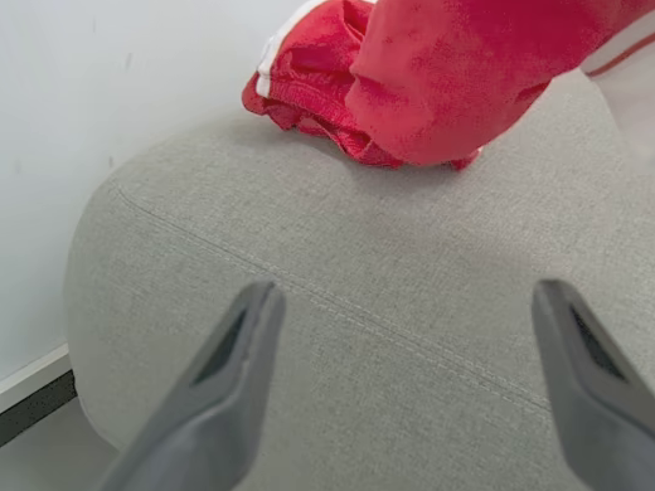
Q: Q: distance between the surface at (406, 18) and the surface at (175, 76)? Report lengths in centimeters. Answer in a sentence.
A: The Euclidean distance from the surface at (406, 18) to the surface at (175, 76) measures 40.5 cm.
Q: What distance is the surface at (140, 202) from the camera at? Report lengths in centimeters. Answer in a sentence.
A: The camera is separated from the surface at (140, 202) by 45.1 cm.
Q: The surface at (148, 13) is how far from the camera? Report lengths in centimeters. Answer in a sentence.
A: The camera sees the surface at (148, 13) at a depth of 60.6 cm.
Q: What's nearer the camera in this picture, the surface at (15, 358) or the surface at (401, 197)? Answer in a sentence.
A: From the camera's viewpoint, the closer of the surface at (15, 358) and the surface at (401, 197) is the surface at (401, 197).
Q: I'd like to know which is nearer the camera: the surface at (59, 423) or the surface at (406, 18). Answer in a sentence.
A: In the comparison between the surface at (59, 423) and the surface at (406, 18), the closer to the camera is the surface at (406, 18).
